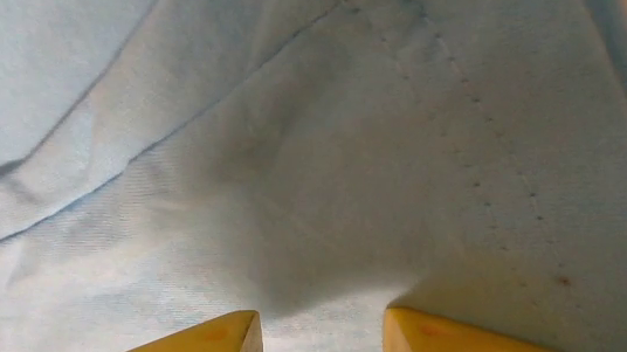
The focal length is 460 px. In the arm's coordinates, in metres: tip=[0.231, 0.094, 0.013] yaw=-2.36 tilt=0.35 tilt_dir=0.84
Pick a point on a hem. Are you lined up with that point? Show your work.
Hem: at (410, 39)
Going straight down, the gripper lands at: (330, 316)
Offset right in the picture ≈ 0.013 m
Offset up in the picture ≈ 0.059 m
Picture right, in the arm's axes = (cos(yaw), sin(yaw)) = (cos(-2.36), sin(-2.36)) = (-0.710, -0.704)
Picture up, in the arm's axes = (-sin(yaw), cos(yaw)) = (0.704, -0.710)
Move = offset right · picture right + offset up · picture up = 0.013 · (-0.710, -0.704) + 0.059 · (0.704, -0.710) = (0.032, -0.051) m
New position = tip + move = (0.231, 0.094) + (0.032, -0.051) = (0.263, 0.043) m
Length of the move = √(0.032² + (-0.051)²) = 0.060 m
Lined up (within 0.02 m)? 0.060 ≥ 0.02, so no
